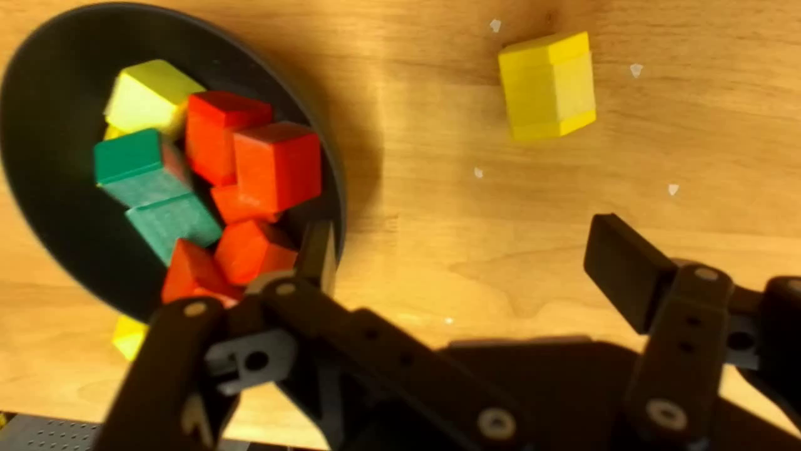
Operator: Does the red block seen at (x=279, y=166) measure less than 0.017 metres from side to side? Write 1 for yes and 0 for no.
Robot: 0
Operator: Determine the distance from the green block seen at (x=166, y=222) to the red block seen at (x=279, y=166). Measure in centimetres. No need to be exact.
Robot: 8
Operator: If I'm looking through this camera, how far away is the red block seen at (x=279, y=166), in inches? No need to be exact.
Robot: 9
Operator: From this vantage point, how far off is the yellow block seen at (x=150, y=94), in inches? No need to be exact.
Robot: 9
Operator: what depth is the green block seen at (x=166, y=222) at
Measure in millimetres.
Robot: 251
